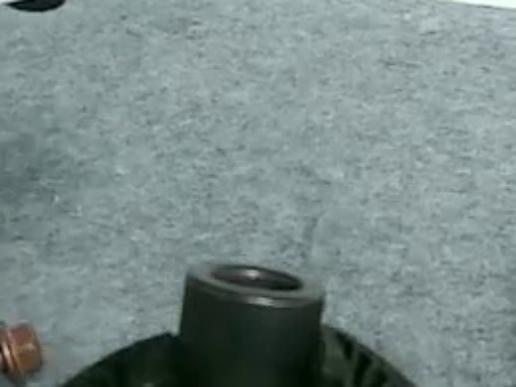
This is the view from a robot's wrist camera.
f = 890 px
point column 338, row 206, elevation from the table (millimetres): 0
